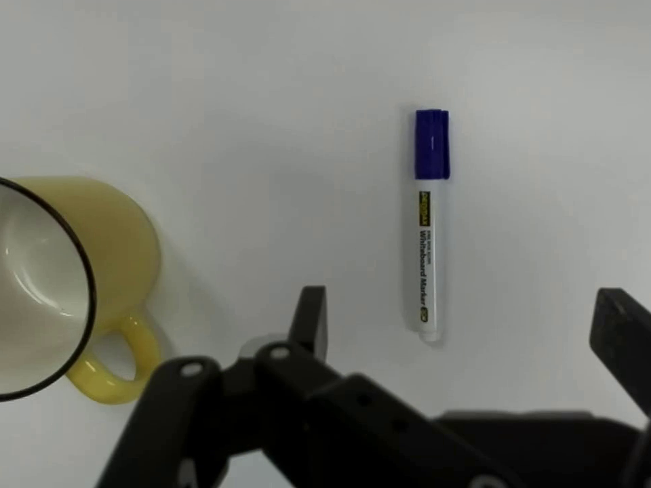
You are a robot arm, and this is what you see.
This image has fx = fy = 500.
How much distance separates the camera from the surface at x=413, y=142 in centimetres?
Answer: 27.7 centimeters.
I need to know: is the surface at x=144, y=312 over 40 centimeters from the camera?
Answer: No.
At what distance from the camera does the surface at x=468, y=213 appear in centimetres?
Answer: 28.3 centimeters.
camera to the surface at x=34, y=148 distance pls
Answer in centimetres.
Answer: 29.2 centimeters.
What's the distance to the surface at x=416, y=208 from the camera position in centimetres?
Answer: 28.4 centimeters.
Tell me the distance from the camera to the surface at x=516, y=160. Answer in centimetres.
Answer: 27.5 centimeters.
Is the surface at x=443, y=329 less than 20 centimeters out from the lens?
Answer: No.
